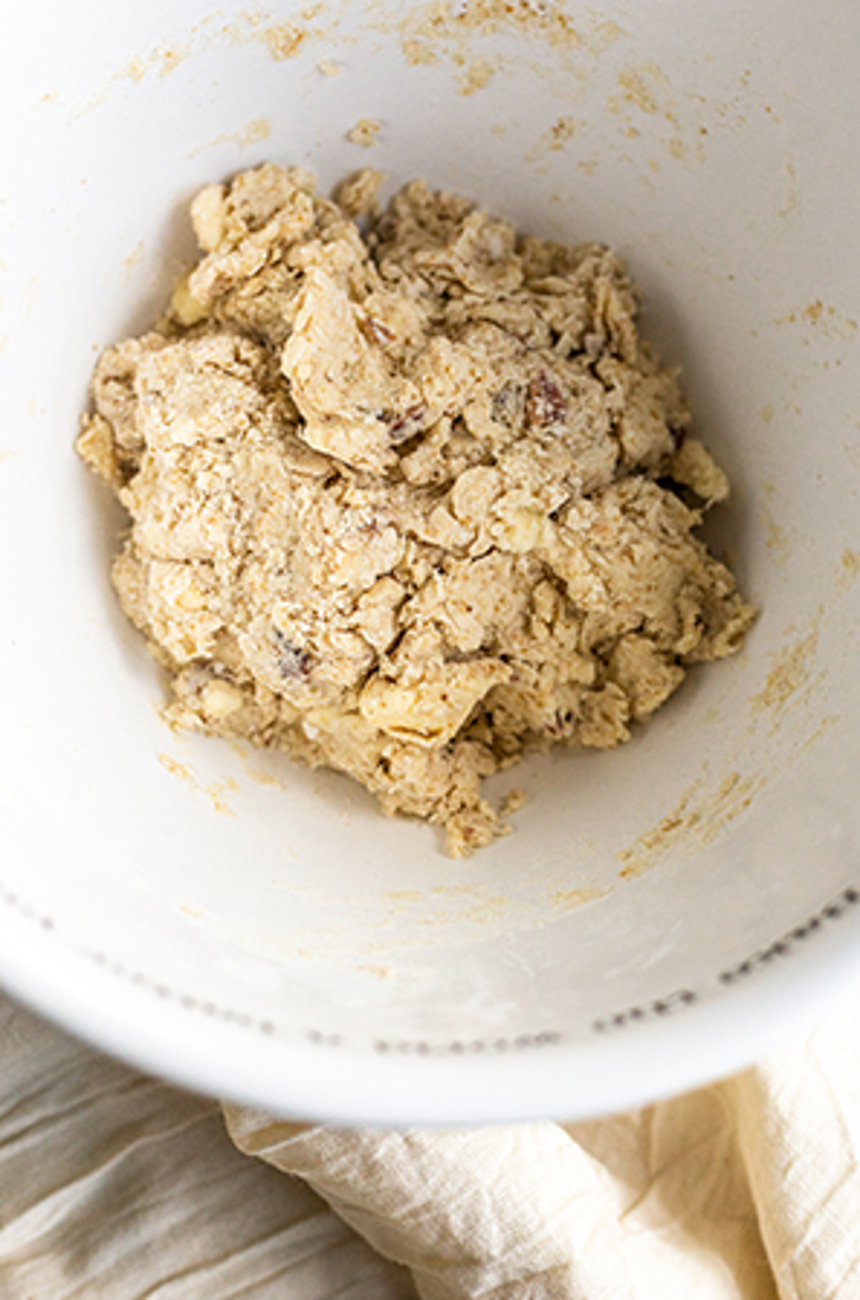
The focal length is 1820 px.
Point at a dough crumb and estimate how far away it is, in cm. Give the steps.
Position in the image: (409, 496)
Opposite edges: (195, 201), (629, 733)
Apparent span = sqrt((629 - 195)**2 + (733 - 201)**2) = 687 px
Physical span ~ 14.0 cm
Depth = focal length * physical span / apparent span = 1820 * 14.0 / 687 = 37.1 cm
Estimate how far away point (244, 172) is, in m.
0.389
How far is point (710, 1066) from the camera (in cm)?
29.5
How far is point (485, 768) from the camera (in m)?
0.384
